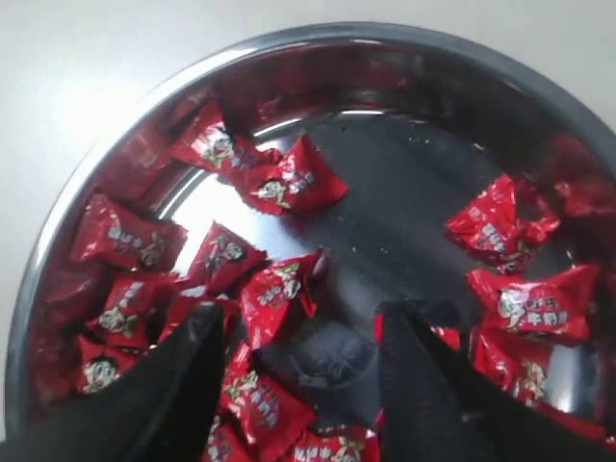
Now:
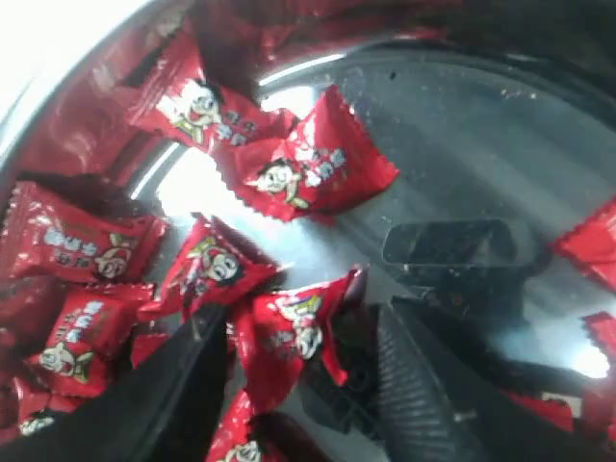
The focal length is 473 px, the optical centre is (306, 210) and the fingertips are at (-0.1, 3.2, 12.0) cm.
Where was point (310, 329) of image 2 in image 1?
[293, 281]
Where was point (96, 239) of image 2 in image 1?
[142, 235]
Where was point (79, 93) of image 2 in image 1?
[141, 136]
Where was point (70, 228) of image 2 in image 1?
[126, 227]
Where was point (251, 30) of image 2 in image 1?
[251, 101]
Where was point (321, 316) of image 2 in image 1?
[300, 274]
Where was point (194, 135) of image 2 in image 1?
[216, 163]
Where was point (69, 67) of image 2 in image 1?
[137, 120]
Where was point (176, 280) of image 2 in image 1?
[201, 259]
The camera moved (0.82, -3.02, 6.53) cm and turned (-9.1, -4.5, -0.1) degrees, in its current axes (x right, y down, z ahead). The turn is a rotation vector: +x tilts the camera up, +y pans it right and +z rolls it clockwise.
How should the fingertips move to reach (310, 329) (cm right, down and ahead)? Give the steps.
Same point in image 1: (293, 281)
Lens distortion: small
Without the rotation = (293, 281) rotated by (9.1, 4.5, 0.1) degrees = (330, 205)
Parallax in y = 205 − 329 = -124 px
Pixels from centre = 205 − 210 = -5 px
Depth = (focal length × move down − pixels from centre × move ahead) ÷ parallax = (473 × (-3.02) − (-5) × 6.53) ÷ (-124) = (-1428.46 − (-32.65)) ÷ (-124) = -1395.81 ÷ (-124) = 11.3 cm
Right of the camera = (x − centre x) × depth ÷ focal length = (310 − 306) × 11.3 ÷ 473 = 0.1 cm
Down from the camera = (y − centre y) × depth ÷ focal length = (329 − 210) × 11.3 ÷ 473 = 2.8 cm
Offset = (right, down, depth) − fingertips = (0.1, 2.8, 11.3) − (-0.1, 3.2, 12.0) = (0.2, -0.4, -0.7) cm
Between the fingers? yes
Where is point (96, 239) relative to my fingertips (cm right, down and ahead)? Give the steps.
Same point in image 1: (142, 235)
Lens distortion: small
Without the rotation = (142, 235) rotated by (9.1, 4.5, 0.1) degrees = (182, 160)
Parallax in x = 182 − 96 = 86 px
Pixels from centre = 182 − 306 = -124 px
Depth = (focal length × move right − pixels from centre × move ahead) ÷ parallax = (473 × 0.82 − (-124) × 6.53) ÷ 86 = (387.86 − (-809.72)) ÷ 86 = 1197.58 ÷ 86 = 13.9 cm
Right of the camera = (x − centre x) × depth ÷ focal length = (96 − 306) × 13.9 ÷ 473 = -6.2 cm
Down from the camera = (y − centre y) × depth ÷ focal length = (239 − 210) × 13.9 ÷ 473 = 0.9 cm
Offset = (right, down, depth) − fingertips = (-6.2, 0.9, 13.9) − (-0.1, 3.2, 12.0) = (-6.1, -2.3, 1.9) cm
Between the fingers? no
